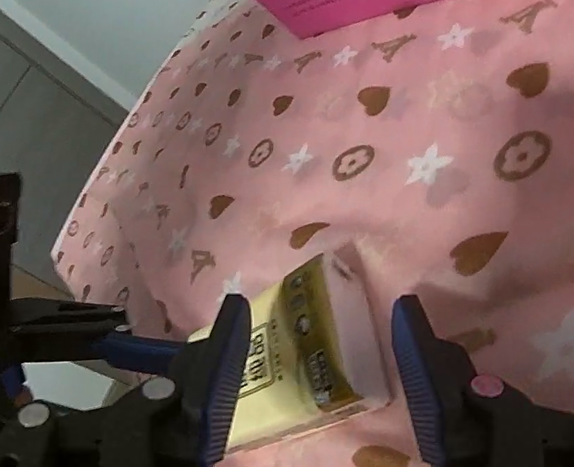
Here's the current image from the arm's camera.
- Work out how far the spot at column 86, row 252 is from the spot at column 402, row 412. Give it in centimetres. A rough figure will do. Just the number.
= 37
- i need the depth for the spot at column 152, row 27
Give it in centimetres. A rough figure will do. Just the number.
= 93
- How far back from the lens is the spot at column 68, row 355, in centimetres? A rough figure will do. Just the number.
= 20
